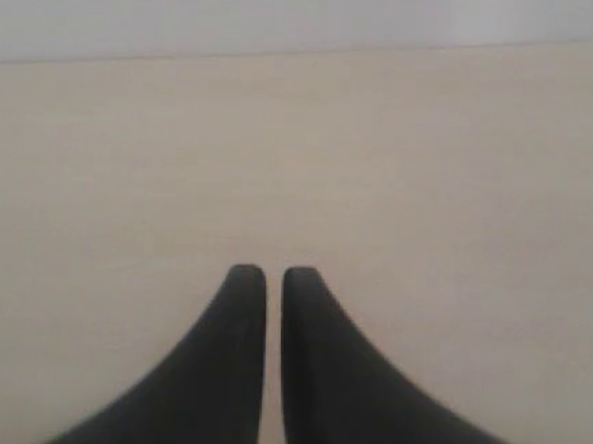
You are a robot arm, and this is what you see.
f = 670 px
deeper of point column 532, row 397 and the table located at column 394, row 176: table located at column 394, row 176
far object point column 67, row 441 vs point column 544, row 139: point column 544, row 139
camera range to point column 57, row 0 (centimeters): 63.2
